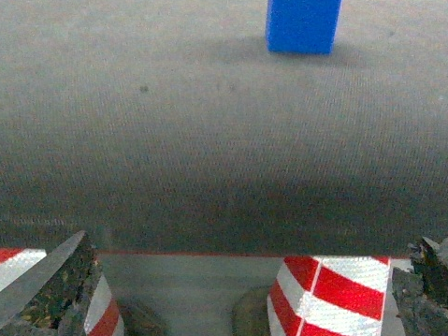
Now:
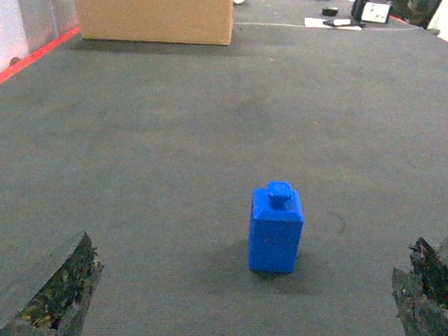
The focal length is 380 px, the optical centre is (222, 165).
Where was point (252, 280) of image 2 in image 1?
[274, 57]
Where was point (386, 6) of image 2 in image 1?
out of view
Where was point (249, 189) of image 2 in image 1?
[262, 14]
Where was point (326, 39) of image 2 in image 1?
out of view
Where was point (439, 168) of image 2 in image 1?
out of view
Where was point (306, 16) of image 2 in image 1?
out of view
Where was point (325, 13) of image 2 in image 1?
out of view
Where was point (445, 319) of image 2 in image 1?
on the gripper
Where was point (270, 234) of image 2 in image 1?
out of view
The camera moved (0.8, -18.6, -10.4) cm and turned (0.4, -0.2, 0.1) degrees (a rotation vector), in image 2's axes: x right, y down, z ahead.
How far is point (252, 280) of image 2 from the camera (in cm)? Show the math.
In image 1: (274, 57)
Lens distortion: small
With the camera's turn undone = (274, 57) rotated by (-0.4, 0.2, -0.1) degrees = (275, 60)
Parallax in y = 60 - 280 = -220 px
Pixels from centre = 60 - 165 = -105 px
Depth = (focal length × move down - pixels from centre × move ahead) / parallax = (380 × (-18.6) - (-105) × (-10.4)) / (-220) = (-7068 - 1092) / (-220) = -8160 / (-220) = 37.1 cm
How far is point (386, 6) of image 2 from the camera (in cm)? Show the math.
In image 1: out of view, so can't triangulate
Estimated depth ≈ 152.3 cm
